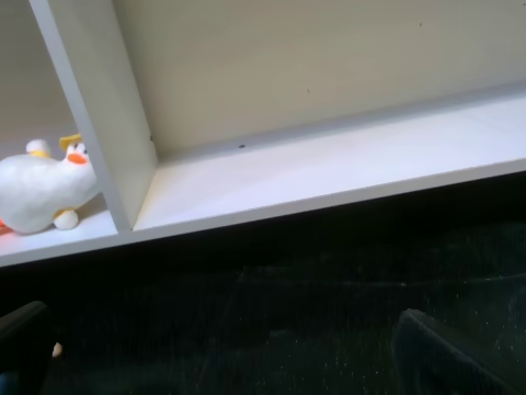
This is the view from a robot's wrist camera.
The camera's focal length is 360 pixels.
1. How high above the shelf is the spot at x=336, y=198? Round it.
0 centimeters.
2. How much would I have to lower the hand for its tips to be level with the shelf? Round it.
9 centimeters.
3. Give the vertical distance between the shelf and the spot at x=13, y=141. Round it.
6 centimeters.
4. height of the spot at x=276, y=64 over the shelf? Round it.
8 centimeters.
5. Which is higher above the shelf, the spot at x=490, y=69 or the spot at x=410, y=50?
The spot at x=410, y=50.
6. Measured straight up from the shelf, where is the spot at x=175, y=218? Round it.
0 centimeters.
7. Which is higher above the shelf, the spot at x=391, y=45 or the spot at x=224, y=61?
The spot at x=224, y=61.
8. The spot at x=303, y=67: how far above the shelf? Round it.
7 centimeters.
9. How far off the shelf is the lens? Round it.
16 centimeters.
